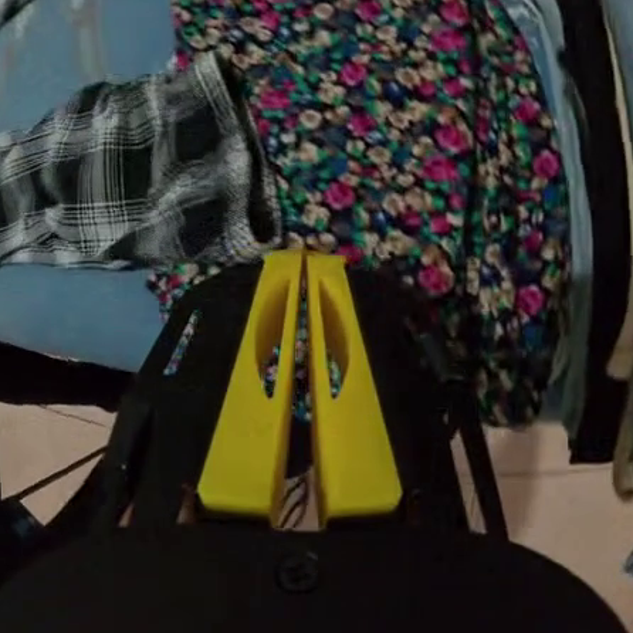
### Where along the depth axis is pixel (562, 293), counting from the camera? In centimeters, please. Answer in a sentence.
Pixel (562, 293) has a depth from the camera of 25.2 centimeters.

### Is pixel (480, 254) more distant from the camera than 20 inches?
no

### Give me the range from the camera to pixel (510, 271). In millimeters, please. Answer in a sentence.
From where the picture was taken, pixel (510, 271) is about 262 millimeters away.

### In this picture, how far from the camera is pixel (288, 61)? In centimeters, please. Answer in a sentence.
From the lens, pixel (288, 61) is about 29.3 centimeters away.

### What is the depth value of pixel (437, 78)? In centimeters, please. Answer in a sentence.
Relative to the camera, pixel (437, 78) sits at a depth of 25.3 centimeters.

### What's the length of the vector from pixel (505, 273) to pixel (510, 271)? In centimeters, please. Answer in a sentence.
The actual distance between pixel (505, 273) and pixel (510, 271) is close to 0.3 centimeters.

